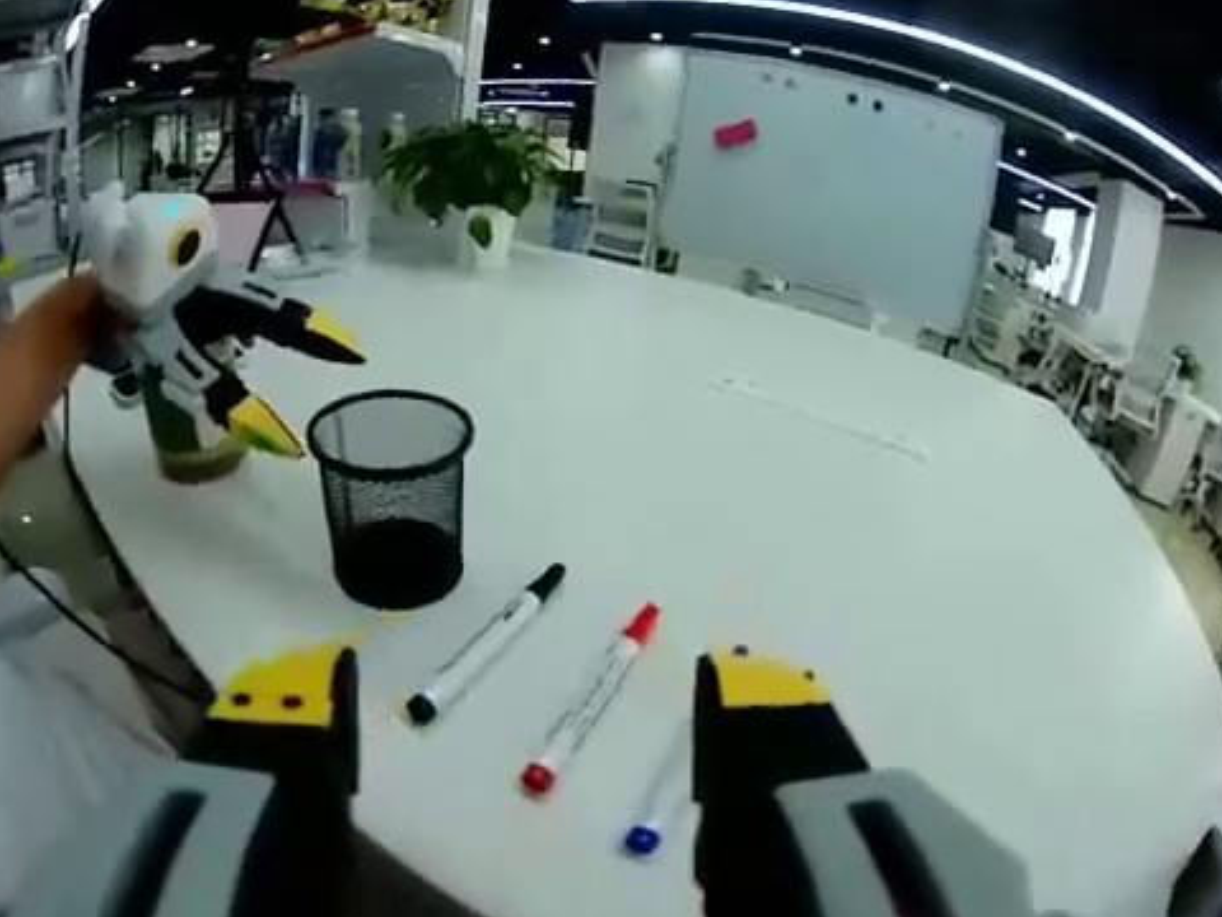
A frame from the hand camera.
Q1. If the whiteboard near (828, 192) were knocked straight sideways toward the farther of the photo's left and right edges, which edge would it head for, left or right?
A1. left

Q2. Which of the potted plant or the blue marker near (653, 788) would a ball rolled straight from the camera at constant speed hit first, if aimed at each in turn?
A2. the blue marker

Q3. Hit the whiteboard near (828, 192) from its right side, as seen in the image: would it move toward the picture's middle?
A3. yes

